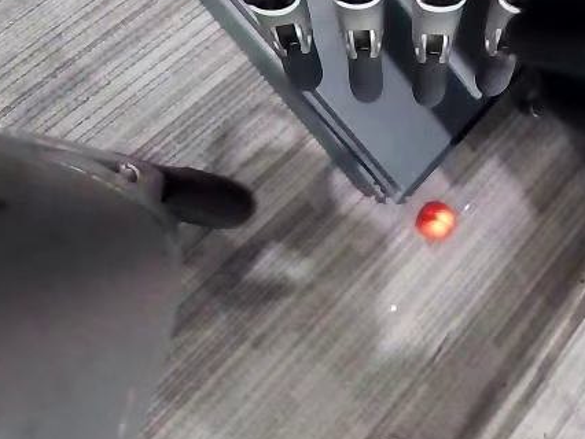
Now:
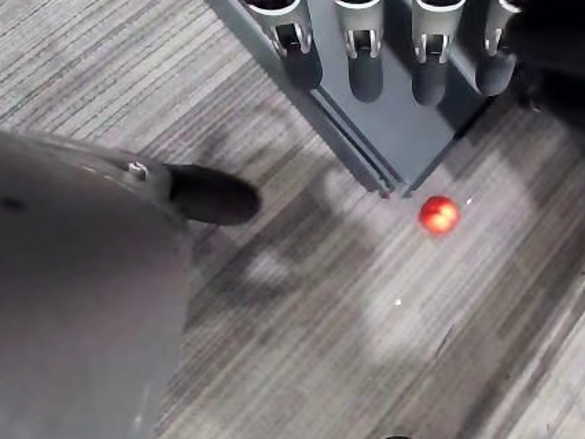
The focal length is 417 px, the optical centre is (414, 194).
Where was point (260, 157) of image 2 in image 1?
[255, 160]
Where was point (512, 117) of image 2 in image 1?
[512, 122]
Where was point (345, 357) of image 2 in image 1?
[339, 363]
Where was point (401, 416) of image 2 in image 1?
[395, 423]
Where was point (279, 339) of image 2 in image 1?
[272, 344]
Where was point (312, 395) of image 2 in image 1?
[304, 401]
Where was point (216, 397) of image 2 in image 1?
[207, 401]
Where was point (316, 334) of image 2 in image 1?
[310, 339]
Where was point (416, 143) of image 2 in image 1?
[412, 148]
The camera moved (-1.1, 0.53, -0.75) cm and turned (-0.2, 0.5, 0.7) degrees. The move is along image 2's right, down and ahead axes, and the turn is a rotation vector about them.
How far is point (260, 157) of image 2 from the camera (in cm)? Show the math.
Match in image 1: (255, 160)
Lens distortion: small
Without the rotation = (255, 160) rotated by (0.2, -0.5, -0.7) degrees = (250, 160)
Disparity in x = 250 − 260 = -10 px
Pixels from centre = 250 − 414 = -164 px
Depth = (focal length × move right − pixels from centre × move ahead) ÷ disparity = (417 × (-1.1) − (-164) × (-0.75)) ÷ (-10) = (-458.7 − 123) ÷ (-10) = -581.7 ÷ (-10) = 58.2 cm
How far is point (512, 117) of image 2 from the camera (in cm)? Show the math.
Match in image 1: (512, 122)
Lens distortion: small
Without the rotation = (512, 122) rotated by (0.2, -0.5, -0.7) degrees = (507, 119)
Disparity in x = 507 − 512 = -5 px, too small to triangulate
Depth by eye ≈ 74.5 cm
